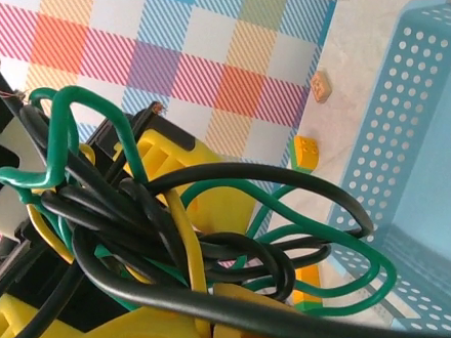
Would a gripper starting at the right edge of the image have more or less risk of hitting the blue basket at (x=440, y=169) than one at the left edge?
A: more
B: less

A

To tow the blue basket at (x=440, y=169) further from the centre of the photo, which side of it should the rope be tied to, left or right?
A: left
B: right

B

